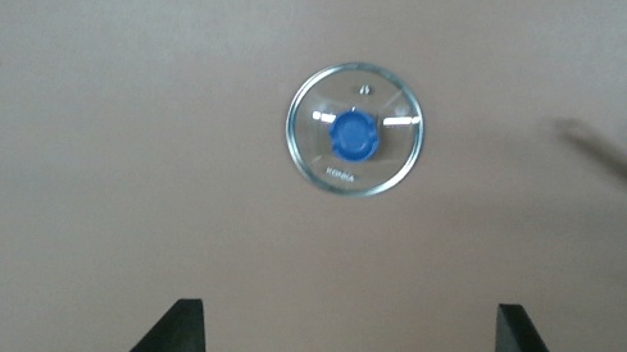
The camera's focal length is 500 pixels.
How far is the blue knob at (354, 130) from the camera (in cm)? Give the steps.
Physical size ~ 6.1 cm
Edges: (354, 109), (354, 160)
Size in pixels = 160 - 109 = 51 px
Depth = focal length * physical size / size in pixels = 500 * 6.1 / 51 = 59.8 cm
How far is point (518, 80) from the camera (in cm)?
64.0
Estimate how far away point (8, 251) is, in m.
0.648
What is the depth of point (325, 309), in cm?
67.4
